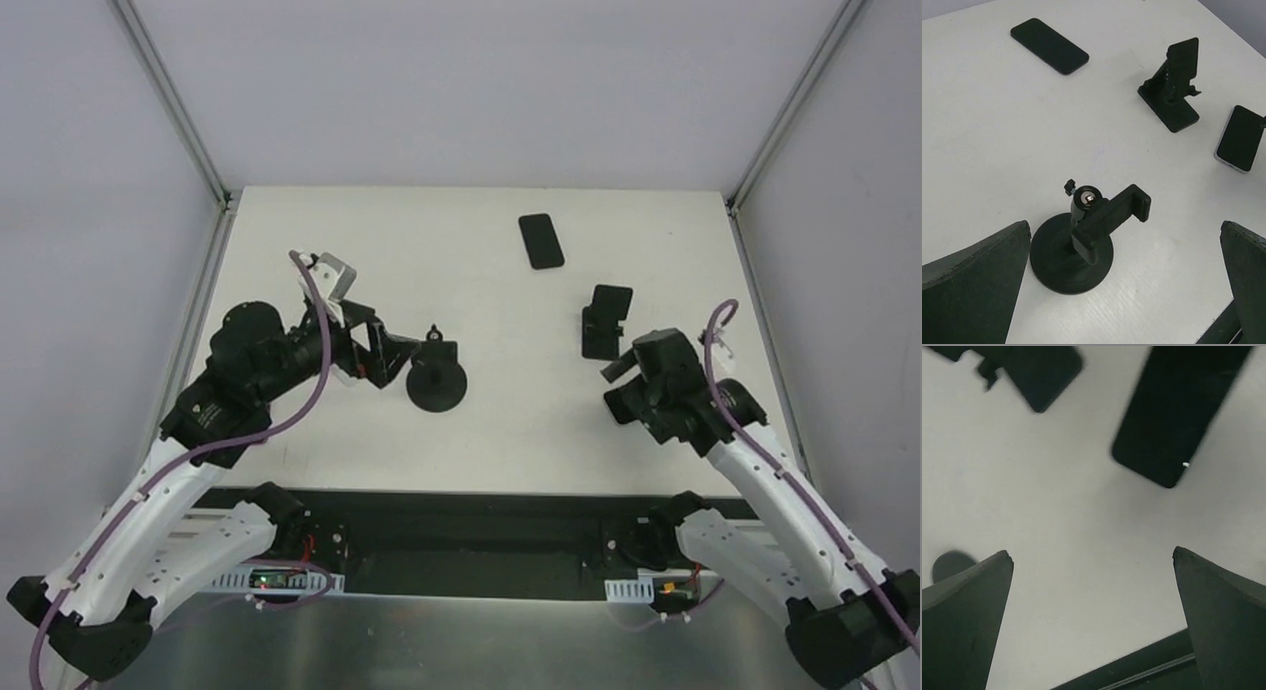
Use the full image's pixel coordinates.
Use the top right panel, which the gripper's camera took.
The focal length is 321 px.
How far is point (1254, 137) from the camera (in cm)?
60.9
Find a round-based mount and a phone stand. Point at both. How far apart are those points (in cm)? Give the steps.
Round-based mount: at (1082, 240), depth ≈ 25.9 cm
Phone stand: at (1173, 85), depth ≈ 53.3 cm
Offset in the image plane ≈ 24.4 cm
Depth offset = 53.3 - 25.9 = 27.4 cm
Distance = sqrt(offset in the image plane^2 + depth offset^2) = sqrt(24.4^2 + 27.4^2) = 36.7 cm
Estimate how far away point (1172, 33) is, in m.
0.705
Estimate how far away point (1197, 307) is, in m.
0.445
